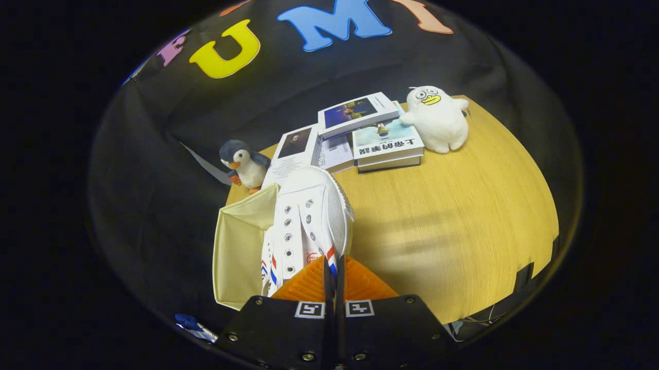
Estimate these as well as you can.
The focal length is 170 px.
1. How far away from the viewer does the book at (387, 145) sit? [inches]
14.7in.
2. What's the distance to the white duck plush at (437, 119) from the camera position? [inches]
12.0in.
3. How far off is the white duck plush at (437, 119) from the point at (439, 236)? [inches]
11.8in.
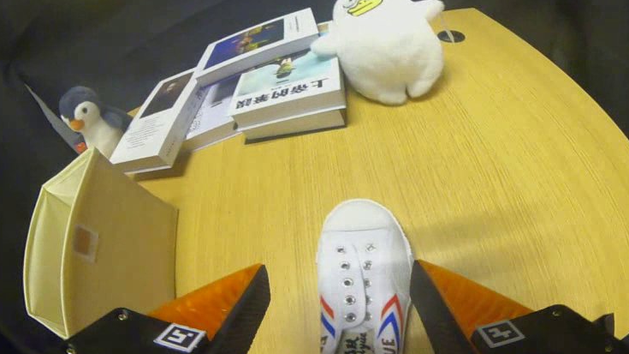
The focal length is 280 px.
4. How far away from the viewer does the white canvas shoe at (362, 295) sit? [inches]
8.3in.
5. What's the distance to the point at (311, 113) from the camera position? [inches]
14.8in.
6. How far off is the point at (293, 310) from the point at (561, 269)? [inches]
11.1in.
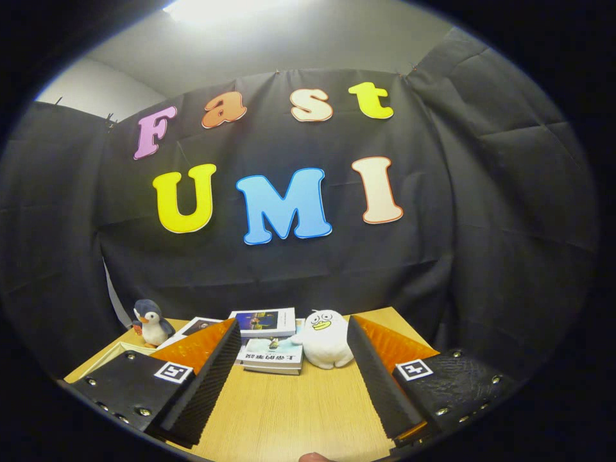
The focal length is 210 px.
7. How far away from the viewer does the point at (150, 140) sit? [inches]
31.2in.
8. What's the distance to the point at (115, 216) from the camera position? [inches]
30.9in.
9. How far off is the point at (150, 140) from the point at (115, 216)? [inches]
20.2in.
